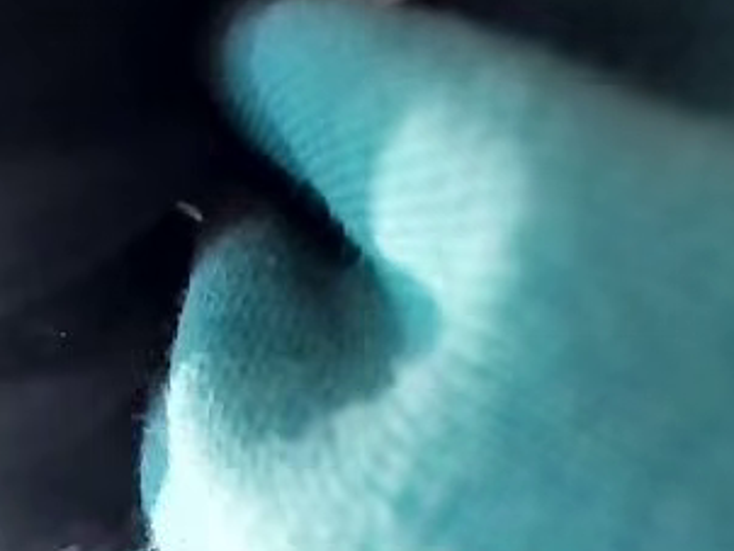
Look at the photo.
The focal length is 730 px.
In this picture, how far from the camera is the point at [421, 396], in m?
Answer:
Its depth is about 0.042m.
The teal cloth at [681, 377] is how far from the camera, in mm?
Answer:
Roughly 38mm from the viewpoint.
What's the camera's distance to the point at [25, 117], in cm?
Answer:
About 5.3cm.
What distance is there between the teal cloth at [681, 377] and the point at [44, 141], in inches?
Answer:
Somewhere around 1.8in.
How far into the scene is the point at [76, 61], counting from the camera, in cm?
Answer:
The camera is 5.3cm from the point at [76, 61].
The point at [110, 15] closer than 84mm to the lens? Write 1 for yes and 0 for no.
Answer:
1
